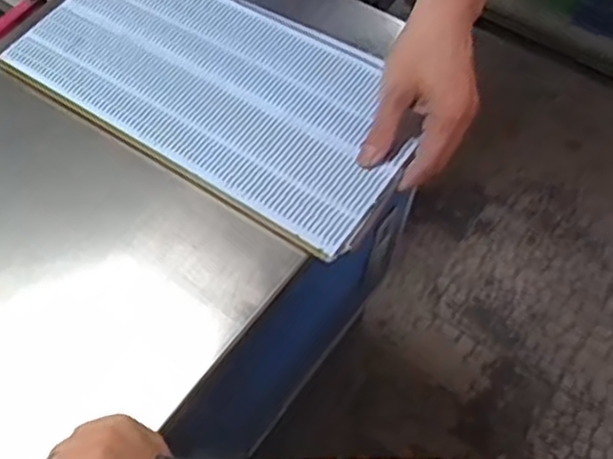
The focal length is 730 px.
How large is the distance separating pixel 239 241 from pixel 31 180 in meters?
0.200

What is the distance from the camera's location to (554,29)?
1.957m

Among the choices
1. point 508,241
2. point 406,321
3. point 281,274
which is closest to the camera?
point 281,274

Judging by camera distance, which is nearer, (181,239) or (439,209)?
(181,239)

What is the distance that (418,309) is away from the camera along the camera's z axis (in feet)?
5.185

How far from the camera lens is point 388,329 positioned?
1.566m

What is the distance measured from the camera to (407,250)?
1.618 m

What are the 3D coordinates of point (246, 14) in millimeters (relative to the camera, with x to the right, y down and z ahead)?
(-60, -208, 702)

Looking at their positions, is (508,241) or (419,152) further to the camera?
(508,241)

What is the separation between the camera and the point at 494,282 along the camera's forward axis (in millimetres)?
1658

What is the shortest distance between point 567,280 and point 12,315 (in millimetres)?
1390

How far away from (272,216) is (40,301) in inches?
7.80

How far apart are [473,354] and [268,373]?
0.861m

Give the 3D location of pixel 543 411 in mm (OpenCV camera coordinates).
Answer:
(464, 365, 1569)

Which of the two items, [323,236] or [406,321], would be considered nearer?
[323,236]

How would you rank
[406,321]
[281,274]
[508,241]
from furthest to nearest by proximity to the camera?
1. [508,241]
2. [406,321]
3. [281,274]

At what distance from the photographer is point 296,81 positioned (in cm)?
66.6

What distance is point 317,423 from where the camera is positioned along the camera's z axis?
163.5 centimetres

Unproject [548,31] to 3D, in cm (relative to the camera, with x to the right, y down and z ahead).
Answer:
(59.8, -50.3, 196.3)

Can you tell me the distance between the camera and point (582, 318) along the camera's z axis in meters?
1.646

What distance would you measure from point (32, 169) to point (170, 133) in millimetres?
128

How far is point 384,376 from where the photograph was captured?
1596 mm

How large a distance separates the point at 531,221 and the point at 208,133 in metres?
1.303
